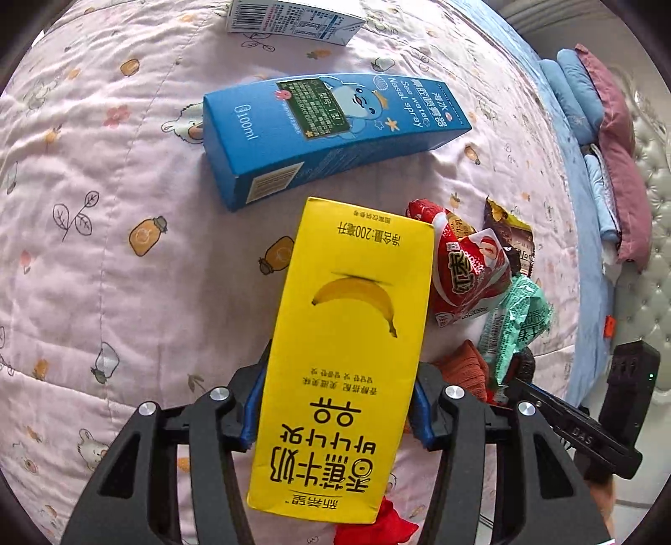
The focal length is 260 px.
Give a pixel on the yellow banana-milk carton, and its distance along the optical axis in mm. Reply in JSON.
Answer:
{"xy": [348, 356], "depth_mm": 77}

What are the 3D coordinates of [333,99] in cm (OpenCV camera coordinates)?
(-0.2, -8.6, 10.0)

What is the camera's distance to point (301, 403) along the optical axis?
0.241 feet

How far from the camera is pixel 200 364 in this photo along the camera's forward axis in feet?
0.378

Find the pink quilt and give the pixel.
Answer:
(105, 210)

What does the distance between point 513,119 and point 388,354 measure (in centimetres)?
43.0

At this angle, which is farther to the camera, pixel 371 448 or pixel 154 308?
pixel 154 308

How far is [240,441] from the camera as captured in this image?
0.200 ft

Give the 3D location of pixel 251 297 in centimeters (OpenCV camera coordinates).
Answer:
(-4.4, 0.9, 12.8)

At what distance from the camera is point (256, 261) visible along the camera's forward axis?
0.130 meters

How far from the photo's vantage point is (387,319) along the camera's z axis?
79mm

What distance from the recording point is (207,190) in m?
0.118

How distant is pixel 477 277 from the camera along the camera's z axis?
0.133 m

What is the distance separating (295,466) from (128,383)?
0.102 m

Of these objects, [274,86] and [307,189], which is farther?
[307,189]

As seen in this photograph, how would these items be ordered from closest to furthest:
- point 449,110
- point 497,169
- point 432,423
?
point 432,423
point 449,110
point 497,169

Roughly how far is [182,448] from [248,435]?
8.7cm

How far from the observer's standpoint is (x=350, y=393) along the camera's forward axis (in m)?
0.075

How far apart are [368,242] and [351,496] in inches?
3.56
